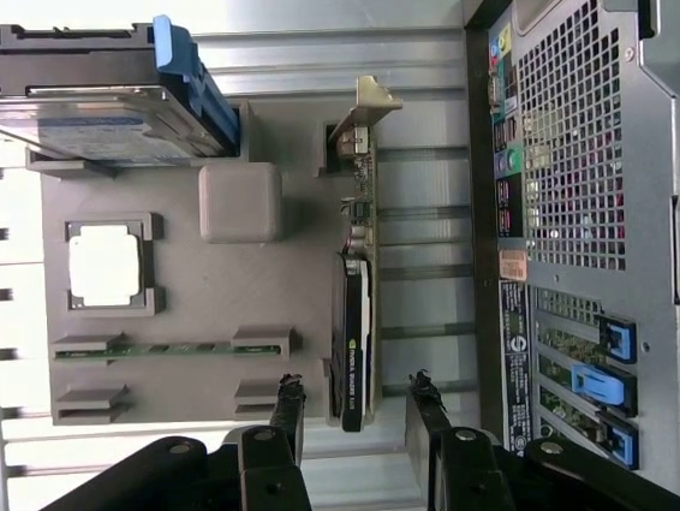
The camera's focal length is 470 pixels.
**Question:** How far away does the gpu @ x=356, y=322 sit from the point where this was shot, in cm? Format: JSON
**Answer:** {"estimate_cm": 23.7}

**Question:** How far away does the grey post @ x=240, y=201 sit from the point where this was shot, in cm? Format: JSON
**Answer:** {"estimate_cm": 16.9}

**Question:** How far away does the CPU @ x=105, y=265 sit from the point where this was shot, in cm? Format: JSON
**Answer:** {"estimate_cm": 28.9}

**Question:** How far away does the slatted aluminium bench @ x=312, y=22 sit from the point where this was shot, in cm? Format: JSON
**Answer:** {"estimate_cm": 31.1}

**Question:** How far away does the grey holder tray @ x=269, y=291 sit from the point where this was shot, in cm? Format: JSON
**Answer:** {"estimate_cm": 31.1}

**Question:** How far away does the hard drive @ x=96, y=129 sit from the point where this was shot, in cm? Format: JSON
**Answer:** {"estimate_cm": 20.3}

